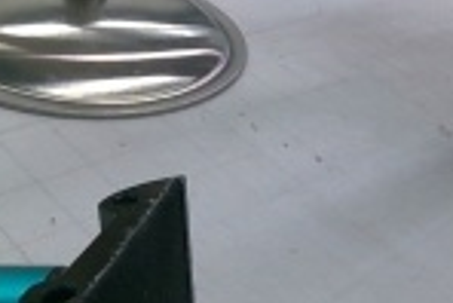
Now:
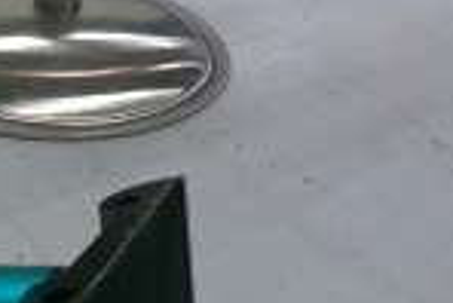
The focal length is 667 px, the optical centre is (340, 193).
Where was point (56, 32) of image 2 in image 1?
[84, 19]
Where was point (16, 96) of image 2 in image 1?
[48, 77]
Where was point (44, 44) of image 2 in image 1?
[73, 30]
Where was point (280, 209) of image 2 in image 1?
[292, 184]
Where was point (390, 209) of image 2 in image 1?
[396, 187]
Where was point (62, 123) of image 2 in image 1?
[90, 102]
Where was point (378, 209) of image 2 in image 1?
[385, 187]
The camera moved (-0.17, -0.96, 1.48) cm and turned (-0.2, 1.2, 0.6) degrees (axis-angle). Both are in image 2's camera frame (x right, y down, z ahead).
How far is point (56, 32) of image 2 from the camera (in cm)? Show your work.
Match in image 1: (84, 19)
Lens distortion: small
Without the rotation = (84, 19) rotated by (0.2, -1.2, -0.6) degrees = (66, 18)
Parallax in y = 18 - 32 = -14 px
Pixels from centre = 18 - 193 = -175 px
Depth = (focal length * move down - pixels from centre * move ahead) / parallax = (667 * (-0.96) - (-175) * 1.48) / (-14) = (-640.32 - (-259)) / (-14) = -381.32 / (-14) = 27.2 cm
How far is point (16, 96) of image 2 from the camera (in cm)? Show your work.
Match in image 1: (48, 77)
Lens distortion: small
Without the rotation = (48, 77) rotated by (0.2, -1.2, -0.6) degrees = (30, 77)
Parallax in y = 77 - 96 = -19 px
Pixels from centre = 77 - 193 = -116 px
Depth = (focal length * move down - pixels from centre * move ahead) / parallax = (667 * (-0.96) - (-116) * 1.48) / (-19) = (-640.32 - (-171.68)) / (-19) = -468.64 / (-19) = 24.7 cm
